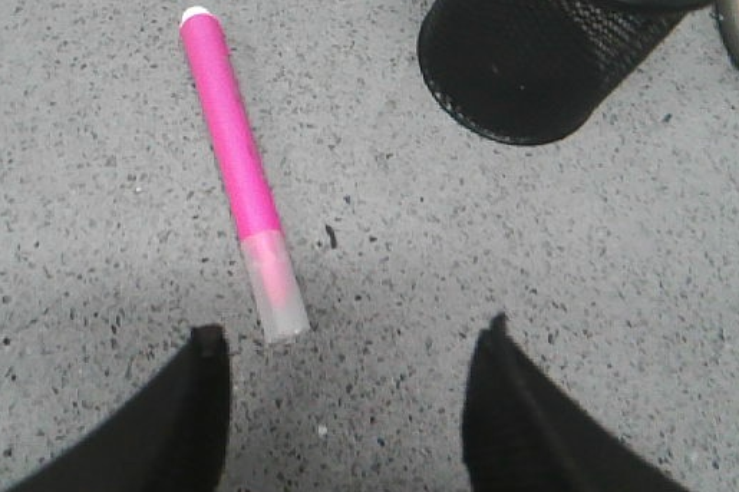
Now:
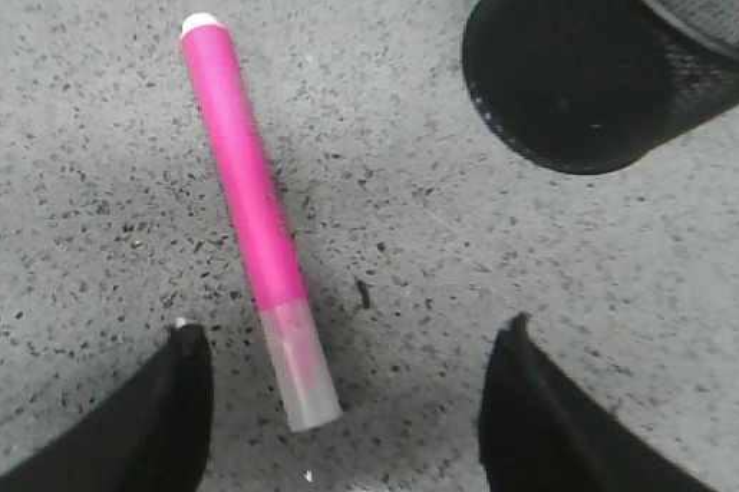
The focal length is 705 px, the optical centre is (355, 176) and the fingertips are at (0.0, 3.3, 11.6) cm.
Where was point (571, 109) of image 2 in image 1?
[502, 73]
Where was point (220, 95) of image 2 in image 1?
[211, 71]
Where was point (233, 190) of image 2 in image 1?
[221, 148]
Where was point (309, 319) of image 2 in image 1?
[283, 248]
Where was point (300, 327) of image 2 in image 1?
[276, 253]
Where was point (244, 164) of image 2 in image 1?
[231, 126]
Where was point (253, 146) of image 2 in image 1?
[239, 112]
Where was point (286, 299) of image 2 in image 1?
[263, 229]
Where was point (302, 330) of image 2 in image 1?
[277, 256]
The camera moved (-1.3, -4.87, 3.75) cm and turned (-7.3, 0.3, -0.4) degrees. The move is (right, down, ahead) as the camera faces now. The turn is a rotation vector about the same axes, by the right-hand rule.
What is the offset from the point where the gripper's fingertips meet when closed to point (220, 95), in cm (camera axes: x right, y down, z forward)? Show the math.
In image 1: (211, 71)
Lens distortion: small
Corrected for the turn = (211, 71) rotated by (7.3, -0.3, 0.4) degrees = (204, -24)
Parallax in y = -24 − 95 = -119 px
Pixels from centre = -24 − 176 = -200 px
Depth = (focal length × move down − pixels from centre × move ahead) / parallax = (705 × (-4.87) − (-200) × 3.75) / (-119) = (-3433.35 − (-750)) / (-119) = -2683.35 / (-119) = 22.5 cm
Right of the camera = (x − centre x) × depth / focal length = (220 − 355) × 22.5 / 705 = -4.3 cm
Down from the camera = (y − centre y) × depth / focal length = (95 − 176) × 22.5 / 705 = -2.6 cm
From the fingertips = (right, down, depth) − fingertips = (-4.3, -2.6, 22.5) − (0.0, 3.3, 11.6) = (-4.3, -5.9, 10.9) cm
Between the fingers? no
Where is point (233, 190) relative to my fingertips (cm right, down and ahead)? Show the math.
In image 1: (221, 148)
Lens distortion: small
Corrected for the turn = (221, 148) rotated by (7.3, -0.3, 0.4) degrees = (216, 56)
Parallax in y = 56 − 190 = -134 px
Pixels from centre = 56 − 176 = -120 px
Depth = (focal length × move down − pixels from centre × move ahead) / parallax = (705 × (-4.87) − (-120) × 3.75) / (-134) = (-3433.35 − (-450)) / (-134) = -2983.35 / (-134) = 22.3 cm
Right of the camera = (x − centre x) × depth / focal length = (233 − 355) × 22.3 / 705 = -3.9 cm
Down from the camera = (y − centre y) × depth / focal length = (190 − 176) × 22.3 / 705 = 0.4 cm
From the fingertips = (right, down, depth) − fingertips = (-3.9, 0.4, 22.3) − (0.0, 3.3, 11.6) = (-3.9, -2.9, 10.7) cm
Between the fingers? no
